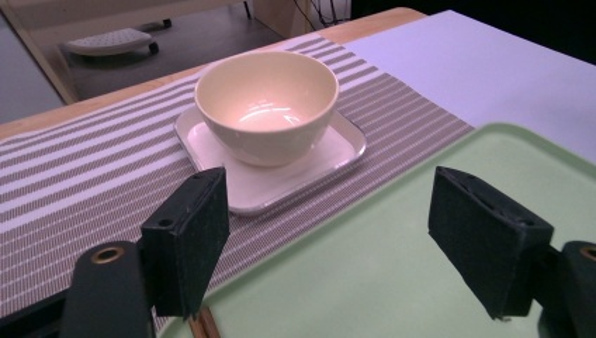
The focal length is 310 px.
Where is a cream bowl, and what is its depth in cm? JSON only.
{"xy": [266, 93], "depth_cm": 30.8}
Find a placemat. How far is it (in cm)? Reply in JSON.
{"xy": [93, 169], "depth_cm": 28.2}
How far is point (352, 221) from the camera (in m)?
0.24
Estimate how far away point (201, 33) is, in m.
1.83
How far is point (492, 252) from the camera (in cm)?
7.6
